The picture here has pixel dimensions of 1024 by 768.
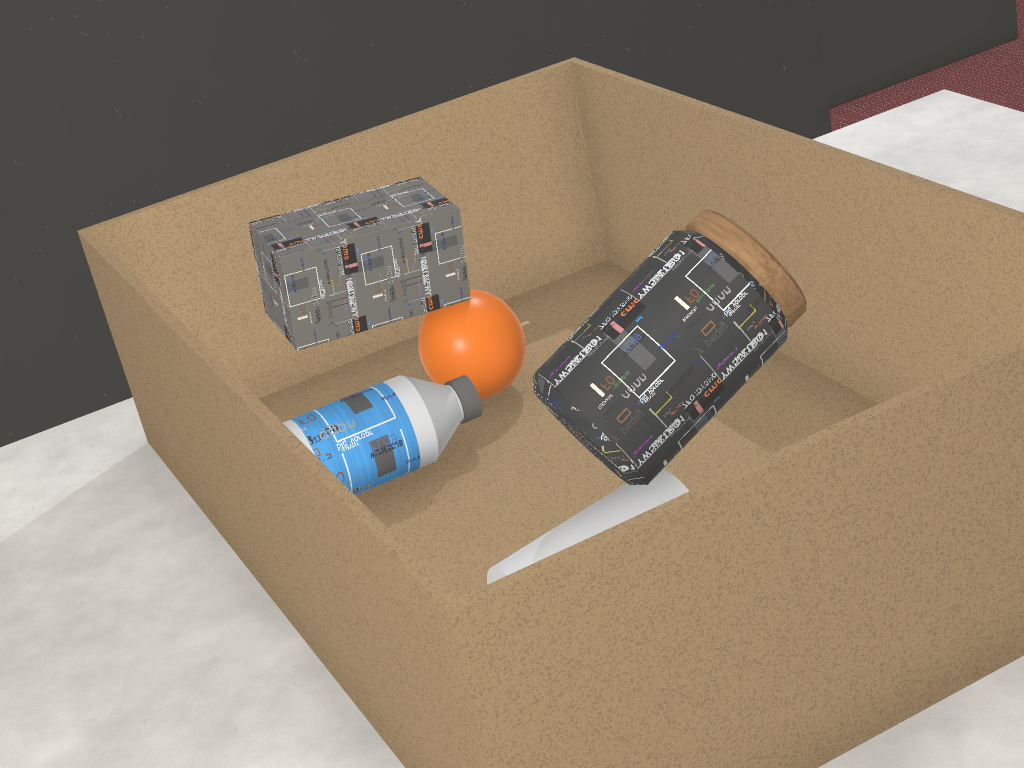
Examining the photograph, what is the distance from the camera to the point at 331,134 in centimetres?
154.6

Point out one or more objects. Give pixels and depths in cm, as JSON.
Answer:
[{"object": "box", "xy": [360, 262], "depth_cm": 111.7}]

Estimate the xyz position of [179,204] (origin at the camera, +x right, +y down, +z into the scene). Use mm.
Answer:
(-233, -126, 1192)

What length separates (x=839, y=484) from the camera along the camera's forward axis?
0.75 m

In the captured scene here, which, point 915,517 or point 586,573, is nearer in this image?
point 586,573

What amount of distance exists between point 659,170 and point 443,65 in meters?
0.40

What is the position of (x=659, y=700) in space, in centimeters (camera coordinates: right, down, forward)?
(6.5, 13.8, 74.4)

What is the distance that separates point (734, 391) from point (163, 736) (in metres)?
0.36

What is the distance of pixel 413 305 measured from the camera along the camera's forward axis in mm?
1148

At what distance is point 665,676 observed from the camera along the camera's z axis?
0.74 meters

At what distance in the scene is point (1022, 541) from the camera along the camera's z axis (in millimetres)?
820

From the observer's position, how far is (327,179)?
1238mm

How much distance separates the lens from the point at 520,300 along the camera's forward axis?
1.34 metres

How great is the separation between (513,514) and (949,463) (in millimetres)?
343

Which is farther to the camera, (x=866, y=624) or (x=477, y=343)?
(x=477, y=343)

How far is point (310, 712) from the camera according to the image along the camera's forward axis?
92.1cm

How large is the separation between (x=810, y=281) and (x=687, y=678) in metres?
0.43

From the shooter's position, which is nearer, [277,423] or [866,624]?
[866,624]
